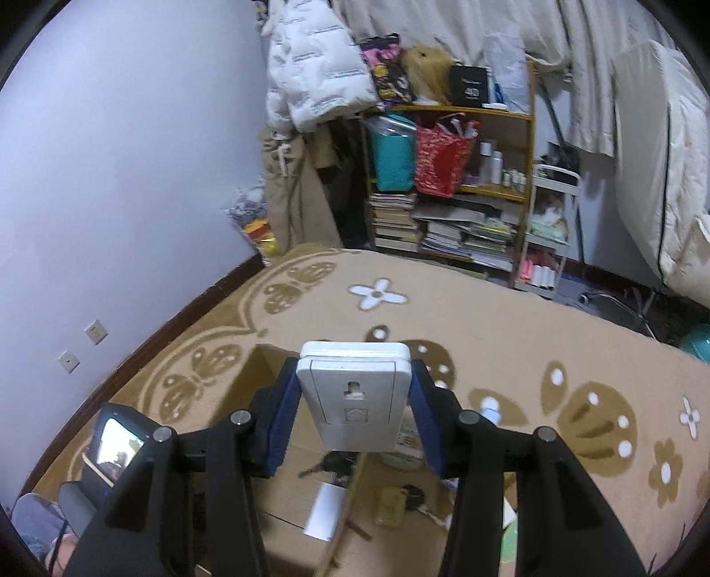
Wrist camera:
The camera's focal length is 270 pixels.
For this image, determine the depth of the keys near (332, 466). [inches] 10.6 inches
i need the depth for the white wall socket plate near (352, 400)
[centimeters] 11.5 centimeters
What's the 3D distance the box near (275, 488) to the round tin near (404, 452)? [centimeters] 16.0 centimeters
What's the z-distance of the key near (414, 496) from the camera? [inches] 9.3 inches
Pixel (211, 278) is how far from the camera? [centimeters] 124.4 centimeters
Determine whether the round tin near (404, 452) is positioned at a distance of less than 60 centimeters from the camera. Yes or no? yes
